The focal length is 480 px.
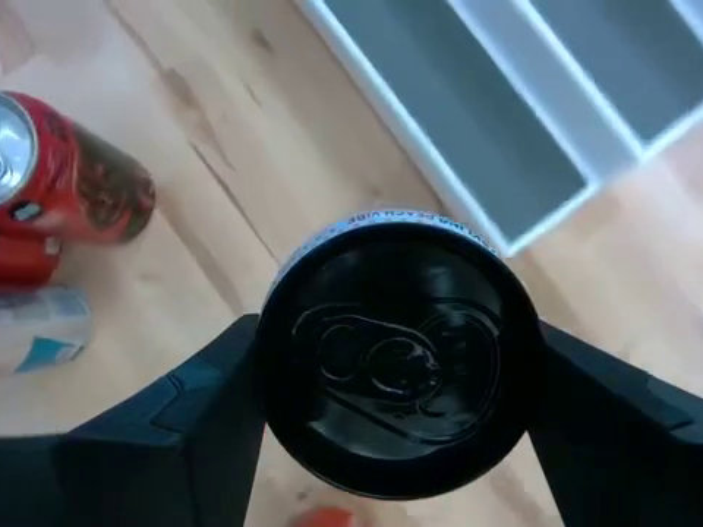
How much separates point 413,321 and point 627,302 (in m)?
0.30

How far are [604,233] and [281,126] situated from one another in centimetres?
23.7

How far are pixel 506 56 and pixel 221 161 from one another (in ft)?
0.65

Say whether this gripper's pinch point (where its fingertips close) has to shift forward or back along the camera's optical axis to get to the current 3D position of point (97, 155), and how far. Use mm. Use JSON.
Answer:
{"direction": "forward", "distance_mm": 140}

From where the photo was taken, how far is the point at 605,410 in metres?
0.07

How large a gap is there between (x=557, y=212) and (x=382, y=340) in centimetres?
23.7

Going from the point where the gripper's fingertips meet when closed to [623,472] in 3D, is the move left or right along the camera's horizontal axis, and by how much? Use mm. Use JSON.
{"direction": "right", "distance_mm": 27}

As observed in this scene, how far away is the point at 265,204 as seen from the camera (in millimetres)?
330

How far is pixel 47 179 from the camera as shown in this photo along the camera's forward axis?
0.22 meters

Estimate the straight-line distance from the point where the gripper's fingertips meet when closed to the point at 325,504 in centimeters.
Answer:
25.3

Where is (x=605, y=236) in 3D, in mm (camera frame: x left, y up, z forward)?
(-177, 19, 328)

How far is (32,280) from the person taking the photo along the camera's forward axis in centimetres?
29.9

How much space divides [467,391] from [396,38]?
26.4cm

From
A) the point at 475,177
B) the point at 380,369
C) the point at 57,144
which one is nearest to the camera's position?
the point at 380,369

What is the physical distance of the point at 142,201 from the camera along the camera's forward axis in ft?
1.00

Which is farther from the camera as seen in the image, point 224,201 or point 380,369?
point 224,201

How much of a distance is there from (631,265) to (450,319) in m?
0.29

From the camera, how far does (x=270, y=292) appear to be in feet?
0.30

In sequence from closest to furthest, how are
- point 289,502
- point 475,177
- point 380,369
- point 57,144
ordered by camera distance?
point 380,369
point 57,144
point 475,177
point 289,502

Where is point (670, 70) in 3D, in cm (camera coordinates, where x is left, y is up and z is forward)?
(-17.5, 10.6, 25.7)

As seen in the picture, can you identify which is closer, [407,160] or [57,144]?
[57,144]

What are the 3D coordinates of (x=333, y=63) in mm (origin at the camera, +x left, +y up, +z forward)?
(13, 141, 336)

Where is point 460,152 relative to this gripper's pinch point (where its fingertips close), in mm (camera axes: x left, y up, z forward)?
(-55, 86, 183)

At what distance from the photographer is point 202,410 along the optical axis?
6.6 cm

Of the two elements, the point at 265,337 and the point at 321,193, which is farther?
the point at 321,193

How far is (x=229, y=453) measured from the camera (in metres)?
0.08

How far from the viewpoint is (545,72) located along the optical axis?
271 mm
